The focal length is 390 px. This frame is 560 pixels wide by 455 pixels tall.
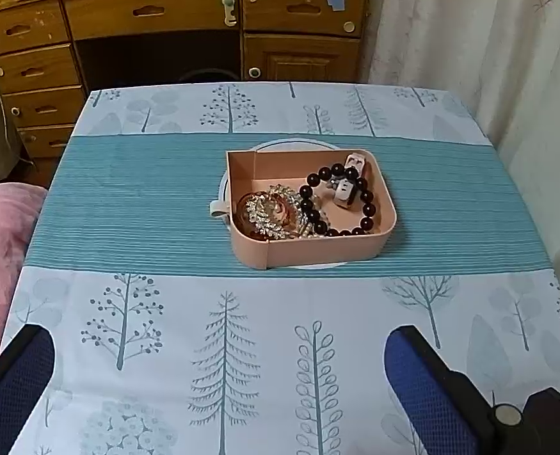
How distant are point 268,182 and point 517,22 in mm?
449

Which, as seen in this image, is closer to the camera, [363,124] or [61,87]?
[363,124]

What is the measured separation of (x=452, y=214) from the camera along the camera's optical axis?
47.2 centimetres

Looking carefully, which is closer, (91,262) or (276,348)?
(276,348)

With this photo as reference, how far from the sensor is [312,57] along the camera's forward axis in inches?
40.70

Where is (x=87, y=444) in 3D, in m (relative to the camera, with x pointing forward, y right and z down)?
(0.279, -0.162, 0.195)

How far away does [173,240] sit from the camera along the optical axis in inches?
16.52

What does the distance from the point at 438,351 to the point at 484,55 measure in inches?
19.47

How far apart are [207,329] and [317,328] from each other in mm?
105

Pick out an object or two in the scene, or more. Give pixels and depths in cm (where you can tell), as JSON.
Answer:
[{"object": "wooden desk", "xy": [173, 15], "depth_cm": 90.6}, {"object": "dark bead bracelet", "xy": [366, 210]}, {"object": "sparkly brooch", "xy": [272, 213], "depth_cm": 42.8}, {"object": "tree-print cloth", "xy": [217, 392], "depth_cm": 32.6}, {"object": "pink jewelry box", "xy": [371, 249], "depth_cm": 40.8}, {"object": "white plate", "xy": [304, 146]}]

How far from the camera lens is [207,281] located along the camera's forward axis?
0.39 meters

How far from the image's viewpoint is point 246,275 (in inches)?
15.79

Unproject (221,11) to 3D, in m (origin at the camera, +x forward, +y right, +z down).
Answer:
(0.909, -0.134, -0.564)

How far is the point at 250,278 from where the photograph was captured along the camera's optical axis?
0.40 m

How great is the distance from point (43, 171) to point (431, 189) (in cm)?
131.3

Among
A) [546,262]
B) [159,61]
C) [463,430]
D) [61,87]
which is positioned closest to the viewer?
[463,430]

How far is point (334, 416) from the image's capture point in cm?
31.9

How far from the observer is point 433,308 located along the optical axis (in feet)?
1.28
